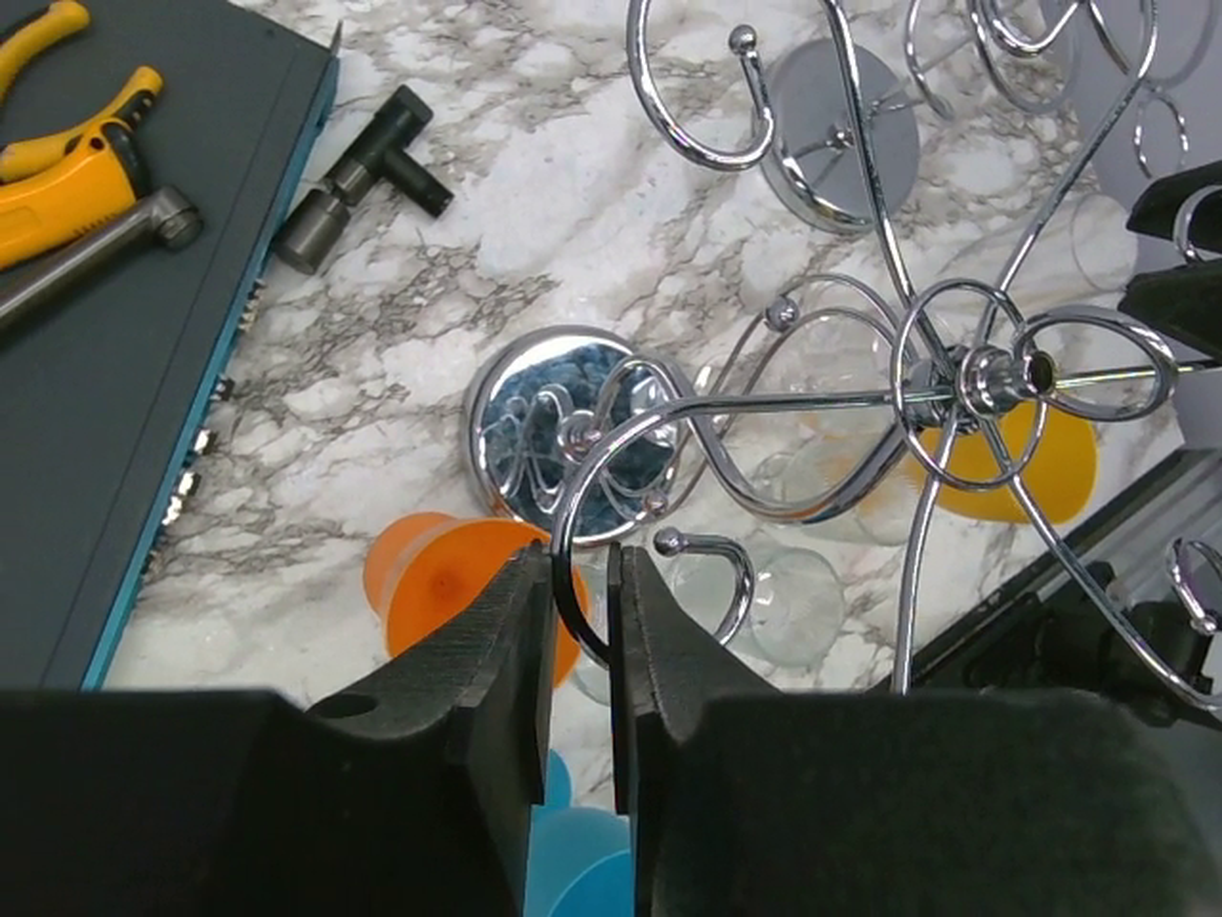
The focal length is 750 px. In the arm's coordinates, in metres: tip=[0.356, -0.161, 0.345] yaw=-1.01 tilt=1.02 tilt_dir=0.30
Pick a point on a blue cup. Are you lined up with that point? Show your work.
Blue cup: at (575, 841)
Where the gripper would land, going straight down: (443, 549)
Error right in the image ~ 0.069 m
Error up in the image ~ -0.135 m
Image right, in the arm's axes = (cos(yaw), sin(yaw)) = (cos(-1.01), sin(-1.01)) = (0.532, -0.847)
Image up, in the arm's axes = (-sin(yaw), cos(yaw)) = (0.847, 0.532)
Move = error right * image right + error up * image up = 0.069 * (0.532, -0.847) + (-0.135) * (0.847, 0.532) = (-0.078, -0.130) m
Target = tip + move = (0.356, -0.161) + (-0.078, -0.130) = (0.278, -0.291) m
Length of the move = sqrt((-0.078)**2 + (-0.130)**2) = 0.152 m
Lined up (within 0.02 m)? 0.152 >= 0.02, so no
